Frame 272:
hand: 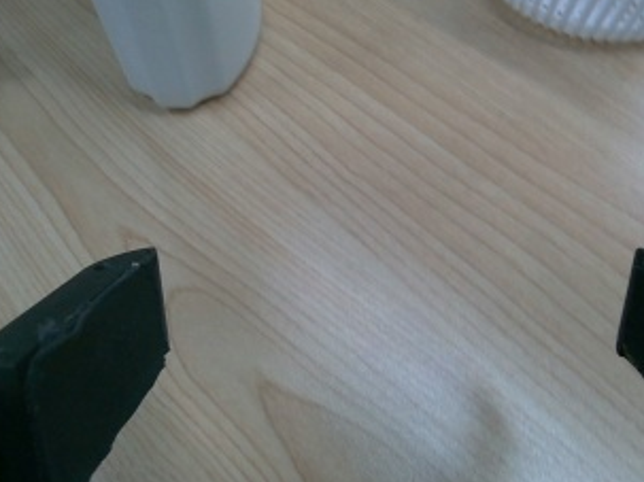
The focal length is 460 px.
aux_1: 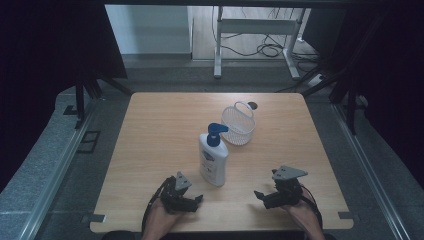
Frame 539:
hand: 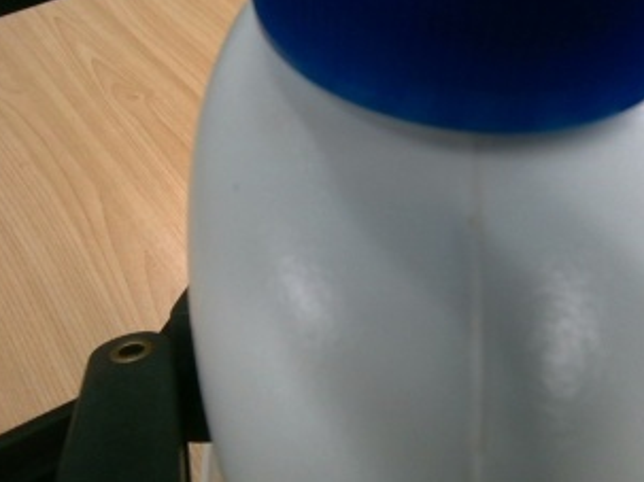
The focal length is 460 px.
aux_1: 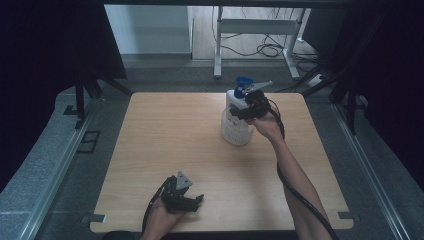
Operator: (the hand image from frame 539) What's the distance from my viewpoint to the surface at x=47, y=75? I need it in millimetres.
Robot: 371
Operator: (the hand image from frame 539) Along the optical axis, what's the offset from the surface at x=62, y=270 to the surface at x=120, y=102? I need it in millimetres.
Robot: 79
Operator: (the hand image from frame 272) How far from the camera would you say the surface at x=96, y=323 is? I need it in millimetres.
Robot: 67
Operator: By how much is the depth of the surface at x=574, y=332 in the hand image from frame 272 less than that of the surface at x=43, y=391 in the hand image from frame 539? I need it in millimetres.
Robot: 99
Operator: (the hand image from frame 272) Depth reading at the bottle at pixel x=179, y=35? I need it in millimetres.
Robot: 163
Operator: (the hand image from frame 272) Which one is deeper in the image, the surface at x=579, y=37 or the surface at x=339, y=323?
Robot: surface at x=579, y=37
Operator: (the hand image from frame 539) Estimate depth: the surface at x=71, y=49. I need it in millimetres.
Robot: 389
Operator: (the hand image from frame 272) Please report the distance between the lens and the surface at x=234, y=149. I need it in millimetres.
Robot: 180
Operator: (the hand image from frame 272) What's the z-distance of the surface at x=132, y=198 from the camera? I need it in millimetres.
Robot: 170
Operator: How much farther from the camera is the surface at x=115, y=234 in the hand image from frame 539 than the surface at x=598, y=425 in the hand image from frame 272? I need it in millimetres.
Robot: 163
